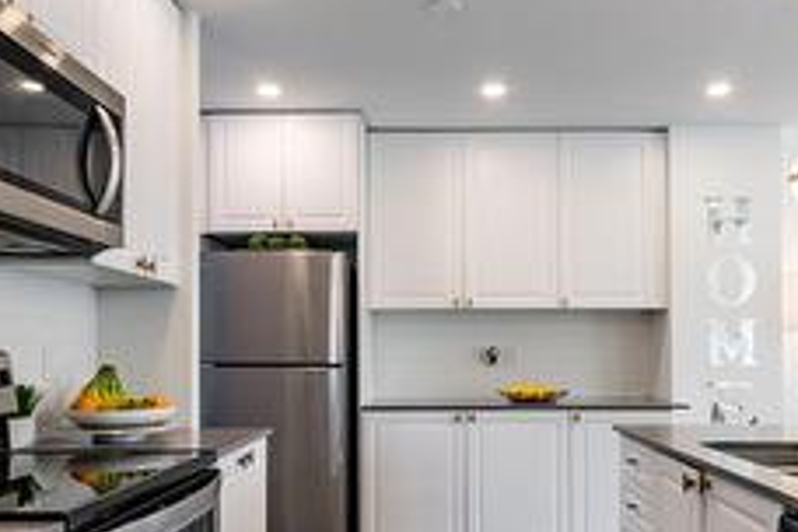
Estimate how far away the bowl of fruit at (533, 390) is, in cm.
423.0
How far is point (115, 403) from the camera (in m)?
2.455
